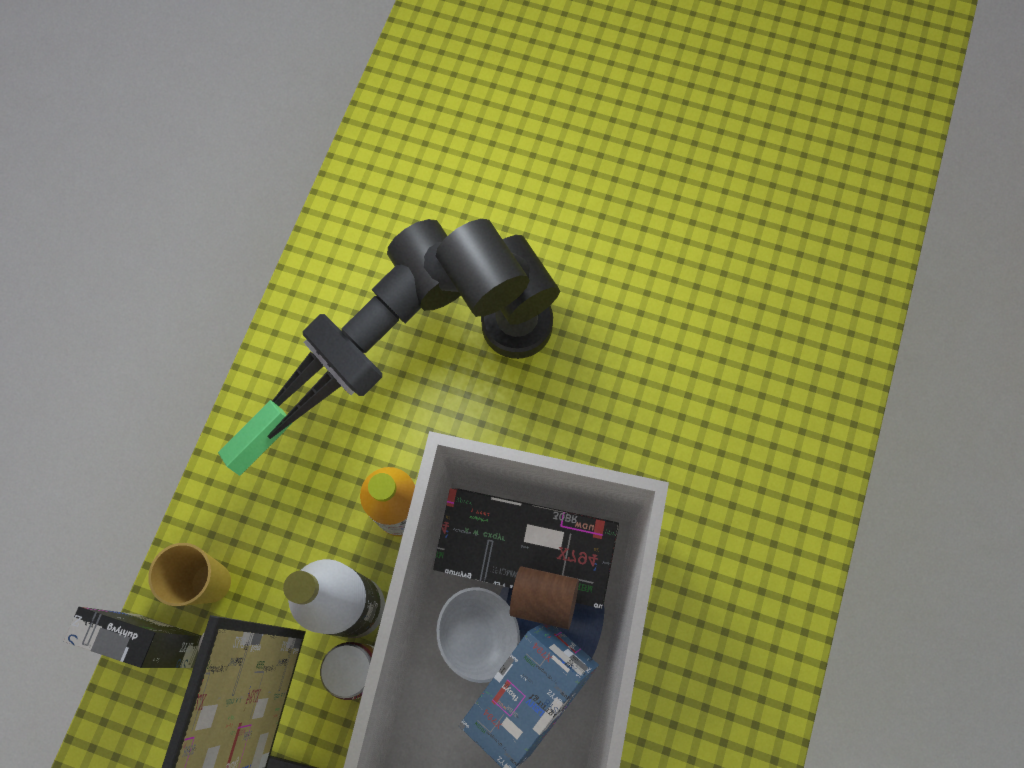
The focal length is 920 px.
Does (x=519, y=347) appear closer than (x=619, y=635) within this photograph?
No

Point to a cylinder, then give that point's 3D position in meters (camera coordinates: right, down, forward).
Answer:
(544, 597), at (0.034, 0.224, 0.960)

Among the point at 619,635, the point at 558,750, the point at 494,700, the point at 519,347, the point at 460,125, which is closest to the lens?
the point at 494,700

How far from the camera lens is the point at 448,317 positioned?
1.256 meters

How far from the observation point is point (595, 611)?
1.050 meters

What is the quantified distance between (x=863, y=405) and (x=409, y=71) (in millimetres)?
811

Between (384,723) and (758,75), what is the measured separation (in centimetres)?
104.1

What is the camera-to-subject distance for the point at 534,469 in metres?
0.991

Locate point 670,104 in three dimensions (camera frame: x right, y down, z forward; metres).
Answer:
(0.234, -0.413, 1.353)

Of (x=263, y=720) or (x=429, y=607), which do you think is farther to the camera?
(x=429, y=607)

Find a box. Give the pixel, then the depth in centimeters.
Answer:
(528, 695), 93.3 centimeters

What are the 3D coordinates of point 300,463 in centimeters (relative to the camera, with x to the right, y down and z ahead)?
(-27.7, 10.4, 119.8)

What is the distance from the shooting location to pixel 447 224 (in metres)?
1.298

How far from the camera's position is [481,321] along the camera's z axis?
48.05 inches

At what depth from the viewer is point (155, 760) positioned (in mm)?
1093

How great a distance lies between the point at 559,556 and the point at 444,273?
340 mm

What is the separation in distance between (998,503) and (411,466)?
1.378 meters

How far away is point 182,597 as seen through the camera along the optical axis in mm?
1097

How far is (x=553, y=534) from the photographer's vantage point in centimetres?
101.9
